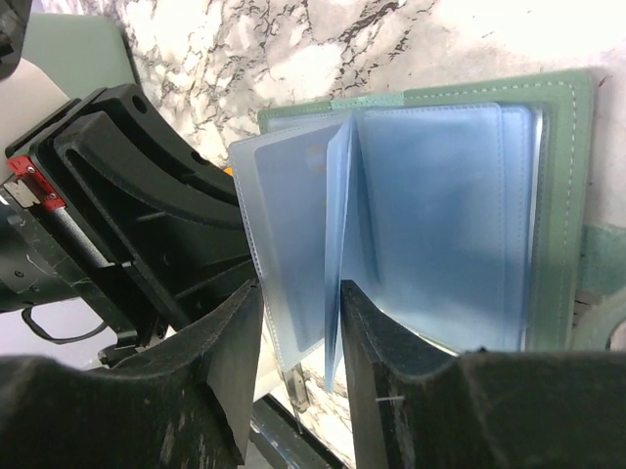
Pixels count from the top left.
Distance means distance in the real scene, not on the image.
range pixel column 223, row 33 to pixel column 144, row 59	15.9 cm
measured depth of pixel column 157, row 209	14.1 cm
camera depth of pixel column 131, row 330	16.2 cm
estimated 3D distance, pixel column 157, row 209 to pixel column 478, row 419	13.3 cm
